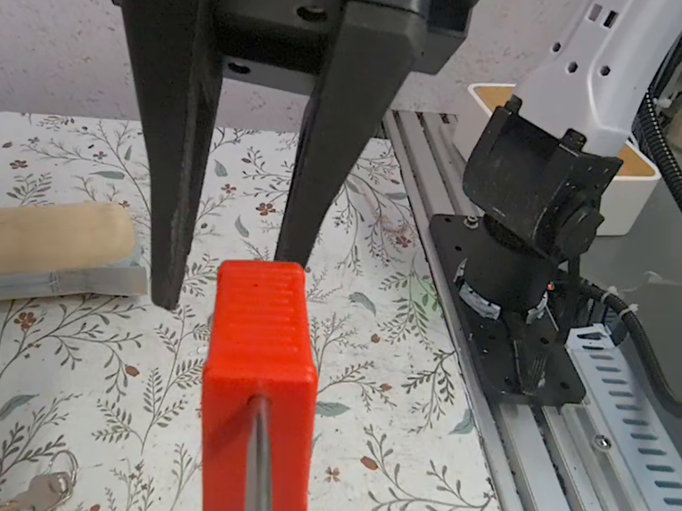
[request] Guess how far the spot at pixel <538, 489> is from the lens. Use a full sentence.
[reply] From the viewpoint of this photo, the spot at pixel <538, 489> is 389 mm away.
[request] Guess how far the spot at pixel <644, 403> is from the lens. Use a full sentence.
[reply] From the viewpoint of this photo, the spot at pixel <644, 403> is 458 mm away.
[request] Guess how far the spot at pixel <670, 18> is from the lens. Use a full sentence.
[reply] From the viewpoint of this photo, the spot at pixel <670, 18> is 375 mm away.
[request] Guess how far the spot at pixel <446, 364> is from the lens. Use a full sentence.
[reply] From the viewpoint of this photo, the spot at pixel <446, 364> is 454 mm away.
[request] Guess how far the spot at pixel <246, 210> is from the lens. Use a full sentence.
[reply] From the viewpoint of this photo, the spot at pixel <246, 210> is 550 mm away.
